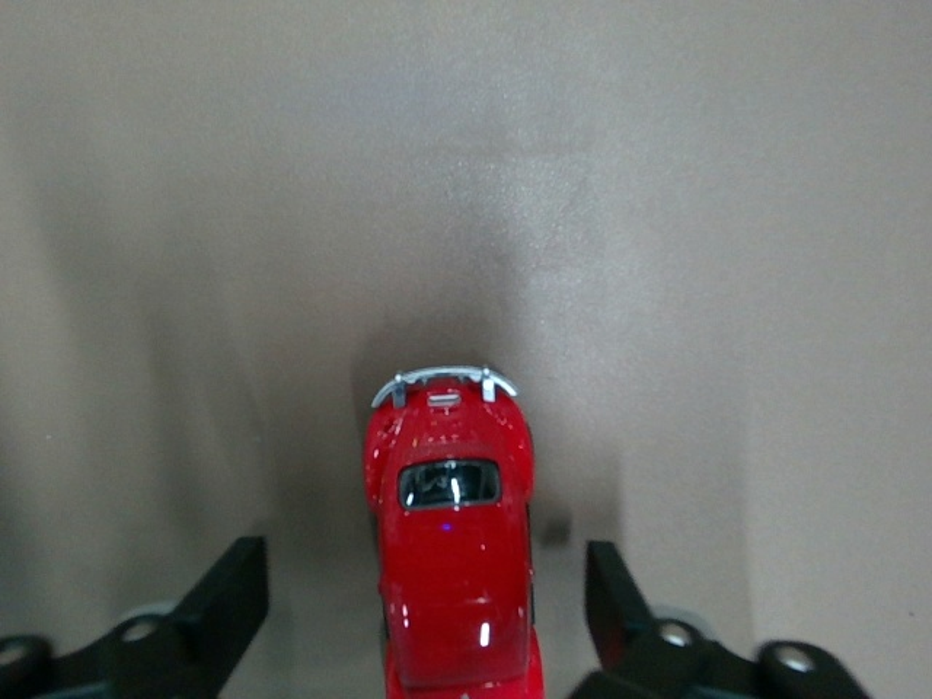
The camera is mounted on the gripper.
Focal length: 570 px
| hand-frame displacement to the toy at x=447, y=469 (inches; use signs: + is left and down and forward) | [-0.2, -1.4, -1.2] |
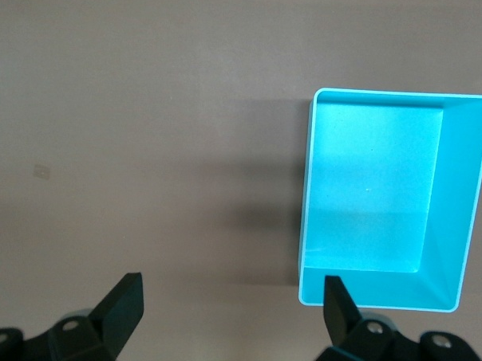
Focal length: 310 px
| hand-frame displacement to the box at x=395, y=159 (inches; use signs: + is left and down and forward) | [-9.9, -1.4, 14.4] |
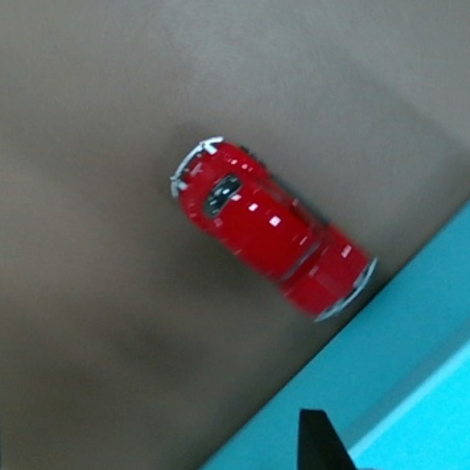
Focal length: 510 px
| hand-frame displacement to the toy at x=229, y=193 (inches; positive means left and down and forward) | [-1.2, -2.8, 3.4] |
